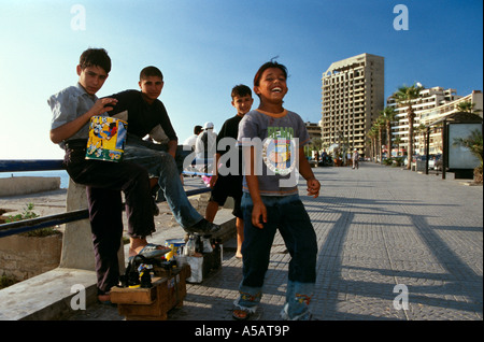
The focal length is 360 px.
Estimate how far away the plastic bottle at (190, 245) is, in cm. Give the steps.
Opposite edges: (191, 234), (189, 256)
Physical span ≈ 19.4 cm
Span in the image = √((191 - 189)² + (256 - 234)²) = 22 px
Depth = focal length · physical span / span in the image = 360 · 19.4 / 22 = 317.5 cm
